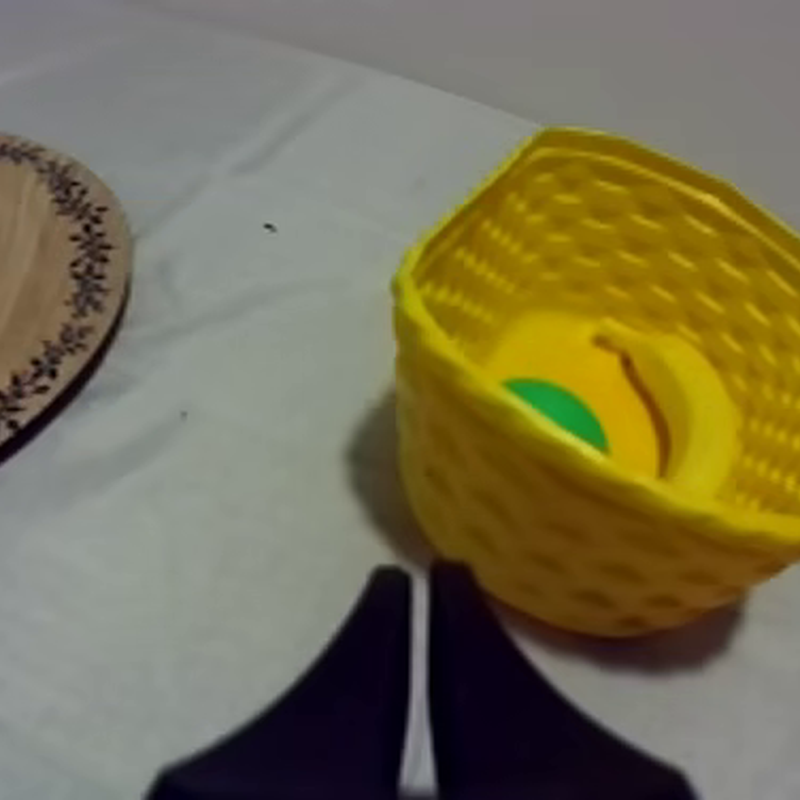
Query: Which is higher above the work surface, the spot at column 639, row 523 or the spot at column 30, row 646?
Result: spot at column 639, row 523
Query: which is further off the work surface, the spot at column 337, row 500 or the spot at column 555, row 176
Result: spot at column 555, row 176
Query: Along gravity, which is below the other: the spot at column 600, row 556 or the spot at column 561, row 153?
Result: spot at column 600, row 556
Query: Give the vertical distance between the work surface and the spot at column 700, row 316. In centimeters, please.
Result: 3.6
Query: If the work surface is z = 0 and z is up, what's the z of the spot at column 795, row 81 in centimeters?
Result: 10.8
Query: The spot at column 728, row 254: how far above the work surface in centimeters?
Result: 7.2
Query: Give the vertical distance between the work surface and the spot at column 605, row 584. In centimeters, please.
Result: 4.5
